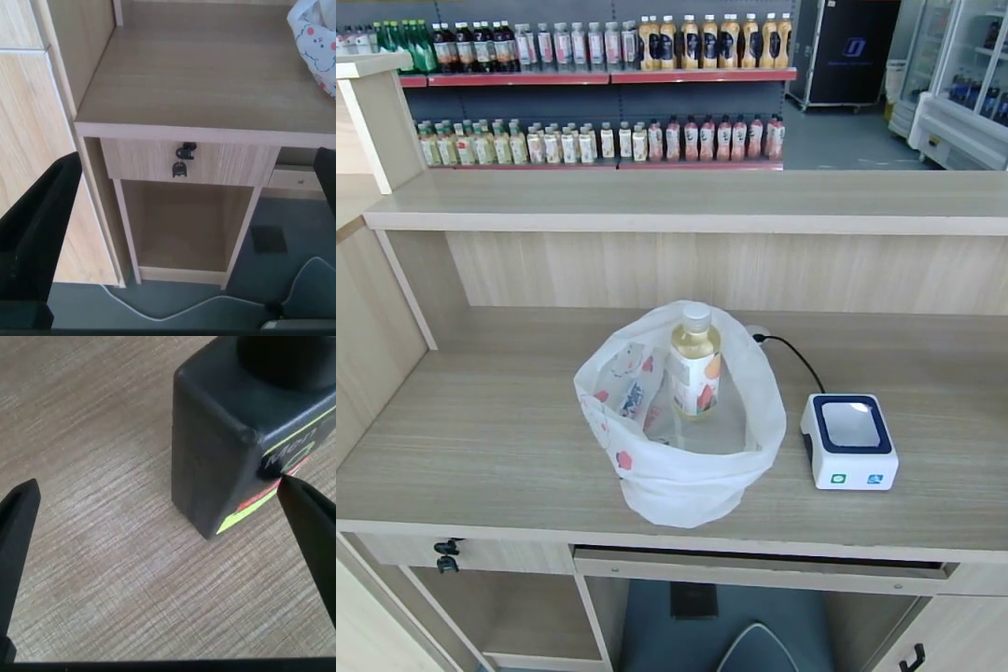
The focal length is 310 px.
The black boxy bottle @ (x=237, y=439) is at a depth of 0.087 m.
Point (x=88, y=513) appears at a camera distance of 0.165 m.
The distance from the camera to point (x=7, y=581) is 0.081 m.
